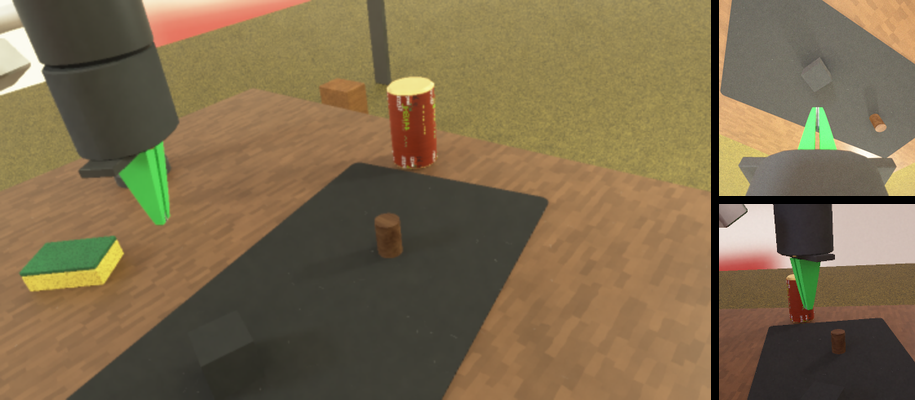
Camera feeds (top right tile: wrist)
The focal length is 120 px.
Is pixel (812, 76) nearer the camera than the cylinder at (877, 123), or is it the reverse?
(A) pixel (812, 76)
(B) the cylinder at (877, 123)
A

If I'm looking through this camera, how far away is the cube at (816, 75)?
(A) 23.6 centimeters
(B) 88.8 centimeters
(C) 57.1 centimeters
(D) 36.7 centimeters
A

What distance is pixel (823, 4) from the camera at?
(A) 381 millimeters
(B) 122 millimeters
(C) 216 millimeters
C

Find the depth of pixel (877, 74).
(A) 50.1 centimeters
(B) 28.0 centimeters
B

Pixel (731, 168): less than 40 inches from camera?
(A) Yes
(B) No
B

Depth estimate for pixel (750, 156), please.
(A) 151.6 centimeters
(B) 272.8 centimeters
A

